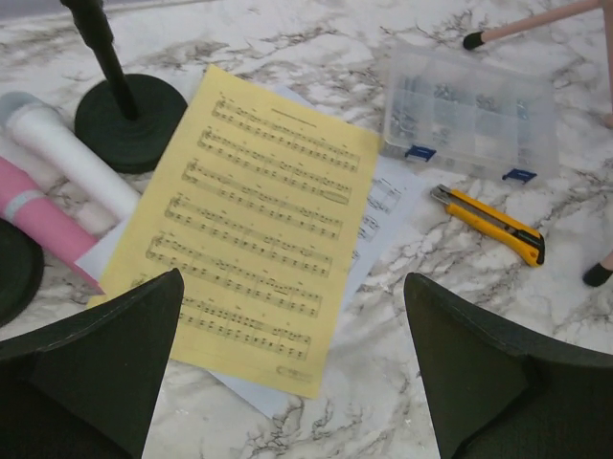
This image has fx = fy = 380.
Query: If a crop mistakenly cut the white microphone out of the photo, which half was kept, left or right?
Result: Right
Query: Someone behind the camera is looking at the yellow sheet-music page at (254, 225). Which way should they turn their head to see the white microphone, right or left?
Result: Left
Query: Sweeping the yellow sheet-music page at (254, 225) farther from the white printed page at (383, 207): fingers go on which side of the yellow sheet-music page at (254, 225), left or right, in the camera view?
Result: Right
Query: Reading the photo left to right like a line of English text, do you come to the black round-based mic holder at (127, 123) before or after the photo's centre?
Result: Before
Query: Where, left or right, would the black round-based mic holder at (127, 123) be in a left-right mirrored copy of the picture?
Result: Right
